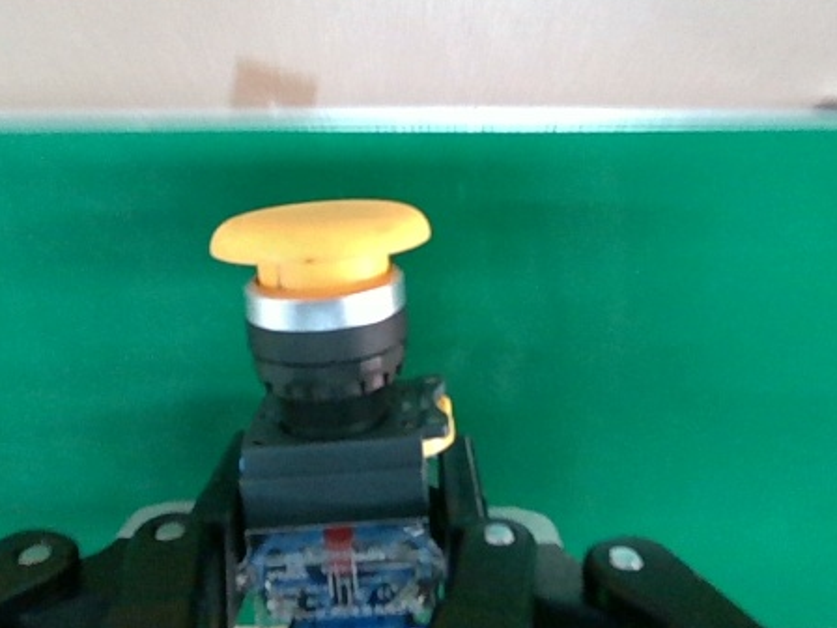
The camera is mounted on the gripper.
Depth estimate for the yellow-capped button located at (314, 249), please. 13.0 cm
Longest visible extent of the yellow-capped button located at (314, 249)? 3.7 cm
